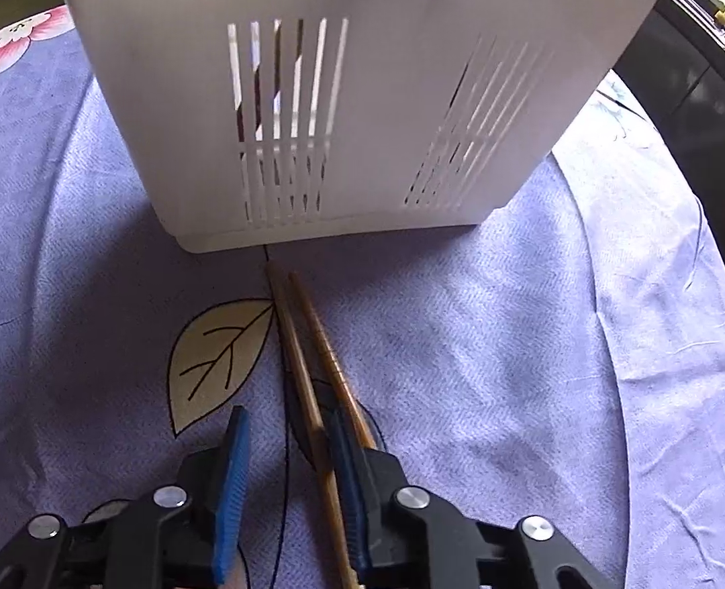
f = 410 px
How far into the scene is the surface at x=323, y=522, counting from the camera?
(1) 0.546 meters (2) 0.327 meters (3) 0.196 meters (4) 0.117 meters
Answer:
(4)
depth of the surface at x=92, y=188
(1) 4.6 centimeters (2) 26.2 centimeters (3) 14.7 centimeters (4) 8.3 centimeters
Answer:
(3)
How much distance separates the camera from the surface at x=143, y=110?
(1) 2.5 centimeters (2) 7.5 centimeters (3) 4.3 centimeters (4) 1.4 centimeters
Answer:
(2)
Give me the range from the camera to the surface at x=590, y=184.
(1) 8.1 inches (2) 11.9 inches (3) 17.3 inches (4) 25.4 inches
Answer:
(1)
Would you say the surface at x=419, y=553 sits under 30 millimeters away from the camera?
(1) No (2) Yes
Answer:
(1)
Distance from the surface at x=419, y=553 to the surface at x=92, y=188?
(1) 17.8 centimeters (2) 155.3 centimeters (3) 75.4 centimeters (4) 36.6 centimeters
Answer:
(1)
